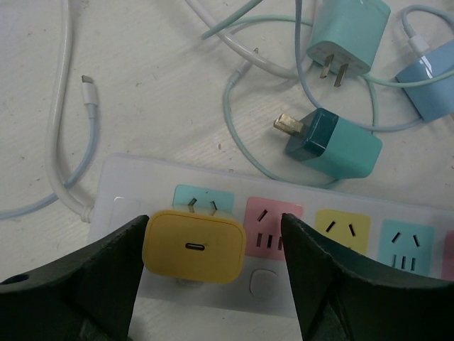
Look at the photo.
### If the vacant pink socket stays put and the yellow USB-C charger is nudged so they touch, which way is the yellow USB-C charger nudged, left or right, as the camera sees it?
right

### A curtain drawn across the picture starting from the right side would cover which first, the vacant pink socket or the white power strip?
the vacant pink socket

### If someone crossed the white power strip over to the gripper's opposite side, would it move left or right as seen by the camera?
right

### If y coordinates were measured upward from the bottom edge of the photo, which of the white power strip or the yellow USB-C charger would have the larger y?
the white power strip

